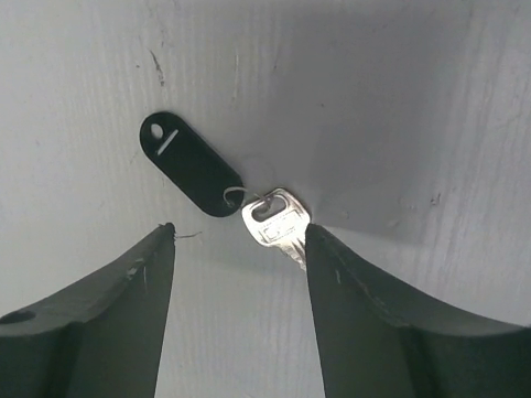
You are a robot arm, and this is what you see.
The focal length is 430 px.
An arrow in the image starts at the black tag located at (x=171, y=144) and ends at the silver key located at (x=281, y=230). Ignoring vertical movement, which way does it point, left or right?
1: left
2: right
2: right
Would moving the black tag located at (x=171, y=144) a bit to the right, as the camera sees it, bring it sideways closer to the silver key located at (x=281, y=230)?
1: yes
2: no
1: yes
